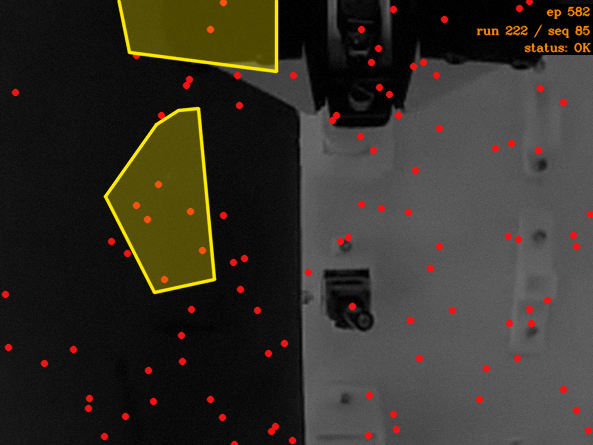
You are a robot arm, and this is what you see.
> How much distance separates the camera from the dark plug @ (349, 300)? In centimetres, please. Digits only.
16.9
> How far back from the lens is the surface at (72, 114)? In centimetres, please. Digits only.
20.0
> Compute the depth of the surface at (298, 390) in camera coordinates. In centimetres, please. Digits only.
19.9
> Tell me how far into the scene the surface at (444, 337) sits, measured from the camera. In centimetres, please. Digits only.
18.7
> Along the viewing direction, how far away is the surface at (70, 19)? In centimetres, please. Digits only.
19.9
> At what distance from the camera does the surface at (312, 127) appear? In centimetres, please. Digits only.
18.6
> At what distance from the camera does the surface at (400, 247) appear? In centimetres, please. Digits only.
18.7
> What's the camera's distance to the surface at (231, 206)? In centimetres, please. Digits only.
19.7
